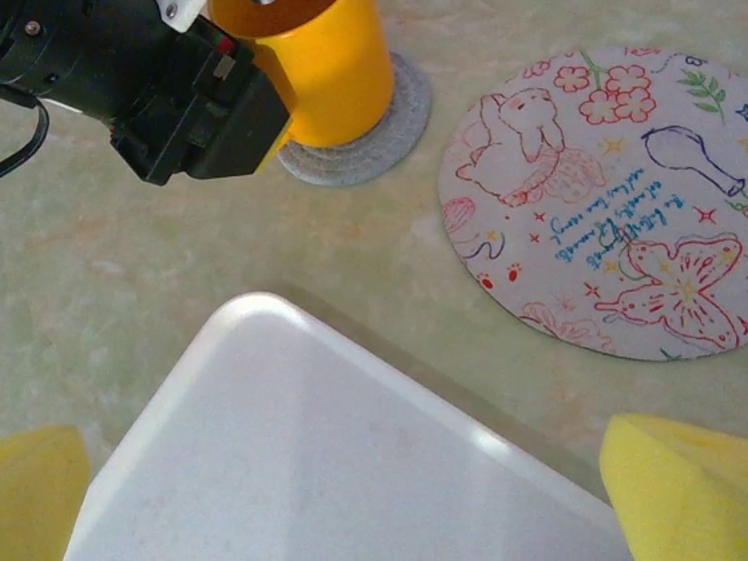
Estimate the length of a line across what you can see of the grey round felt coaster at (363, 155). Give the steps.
Physical size: about 9.9 cm
Edge pixels: (309, 182), (428, 80)
Apparent size = sqrt((428 - 309)^2 + (182 - 80)^2) = 157 px
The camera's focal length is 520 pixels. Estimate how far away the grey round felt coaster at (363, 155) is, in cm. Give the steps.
Depth = focal length * physical size / apparent size = 520 * 9.9 / 157 = 32.8 cm
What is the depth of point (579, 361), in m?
0.236
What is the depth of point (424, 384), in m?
0.254
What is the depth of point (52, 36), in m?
0.174
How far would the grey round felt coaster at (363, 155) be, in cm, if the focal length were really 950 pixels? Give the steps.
Depth = focal length * physical size / apparent size = 950 * 9.9 / 157 = 59.9 cm
